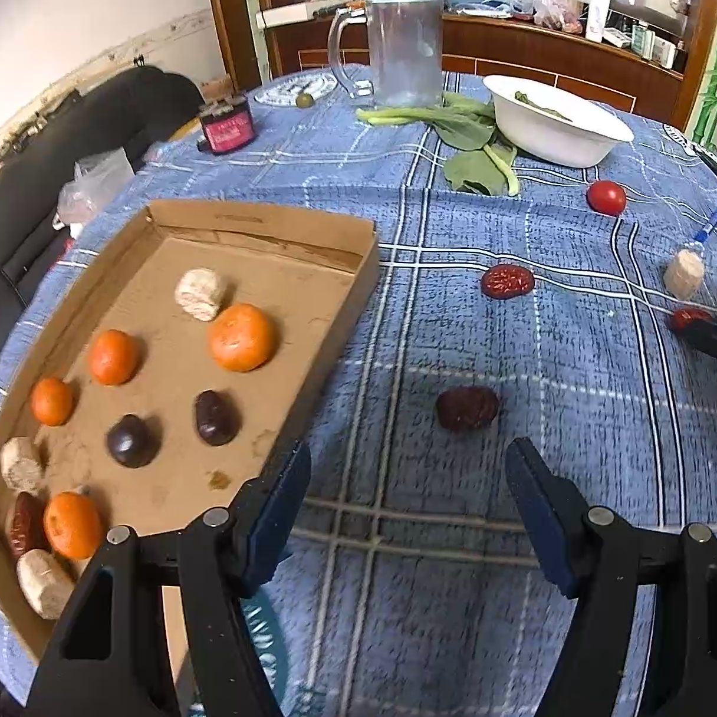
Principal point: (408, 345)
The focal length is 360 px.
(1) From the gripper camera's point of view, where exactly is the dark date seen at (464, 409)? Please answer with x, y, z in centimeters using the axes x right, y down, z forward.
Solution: (2.4, 2.7, 15.3)
